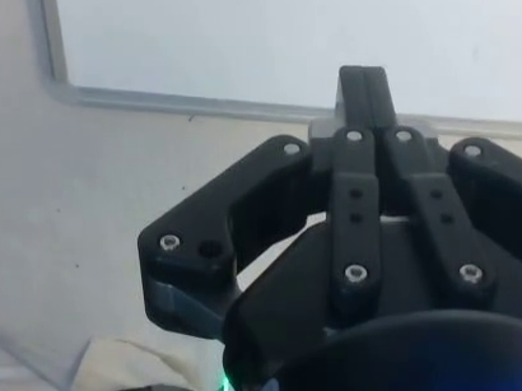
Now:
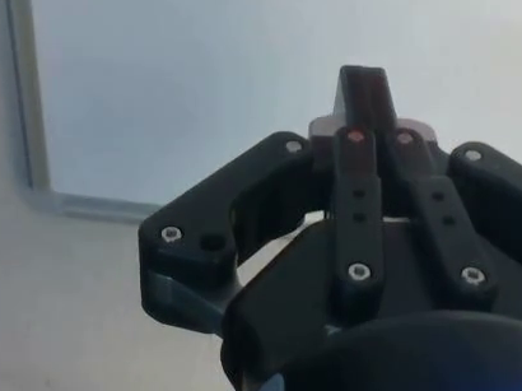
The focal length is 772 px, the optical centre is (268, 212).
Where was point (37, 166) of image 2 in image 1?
[58, 62]
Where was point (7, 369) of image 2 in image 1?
[42, 254]
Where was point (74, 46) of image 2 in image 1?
out of view
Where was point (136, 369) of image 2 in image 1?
hidden
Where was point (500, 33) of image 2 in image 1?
out of view
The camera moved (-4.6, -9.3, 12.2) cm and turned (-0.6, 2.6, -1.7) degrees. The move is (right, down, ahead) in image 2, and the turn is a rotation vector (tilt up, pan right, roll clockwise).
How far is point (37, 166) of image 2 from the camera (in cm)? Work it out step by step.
Same point in image 1: (58, 62)
Lens distortion: small
Corrected for the turn = (58, 62) rotated by (0.6, -2.6, 1.7) degrees = (24, 45)
Disparity in y = 45 - 166 = -121 px
Pixels from centre = 45 - 212 = -167 px
Depth = (focal length · move down - pixels from centre · move ahead) / disparity = (772 · (-9.3) - (-167) · 12.2) / (-121) = (-7179.6 - (-2037.4)) / (-121) = -5142.2 / (-121) = 42.5 cm
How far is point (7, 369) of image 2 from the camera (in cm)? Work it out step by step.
Same point in image 1: (42, 254)
Lens distortion: small
Corrected for the turn = (42, 254) rotated by (0.6, -2.6, 1.7) degrees = (2, 239)
Disparity in y = 239 - 369 = -130 px
Pixels from centre = 239 - 212 = 27 px
Depth = (focal length · move down - pixels from centre · move ahead) / disparity = (772 · (-9.3) - 27 · 12.2) / (-130) = (-7179.6 - 329.4) / (-130) = -7509 / (-130) = 57.8 cm
